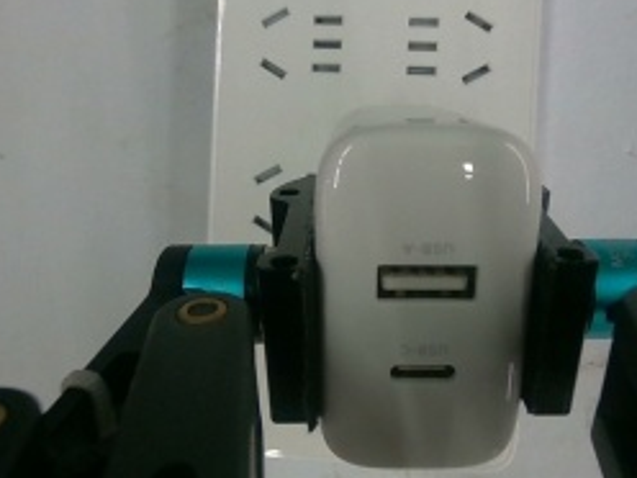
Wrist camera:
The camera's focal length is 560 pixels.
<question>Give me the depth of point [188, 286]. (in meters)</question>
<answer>I'd say 0.091 m.</answer>
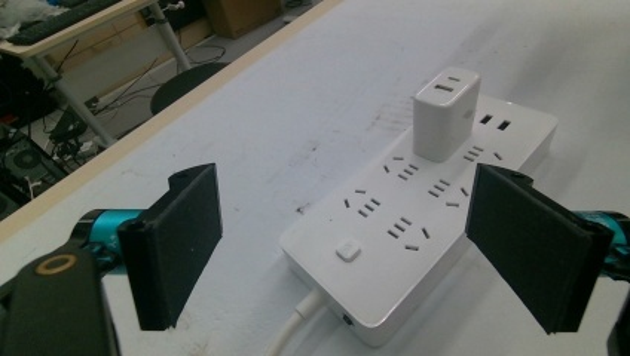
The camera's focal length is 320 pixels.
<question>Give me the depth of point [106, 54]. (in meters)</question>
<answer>I'd say 1.547 m.</answer>
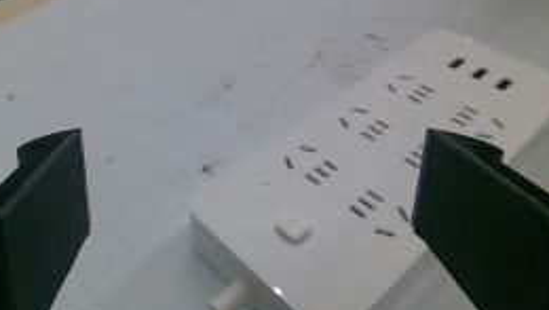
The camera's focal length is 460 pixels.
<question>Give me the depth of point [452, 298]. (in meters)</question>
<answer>I'd say 0.213 m.</answer>
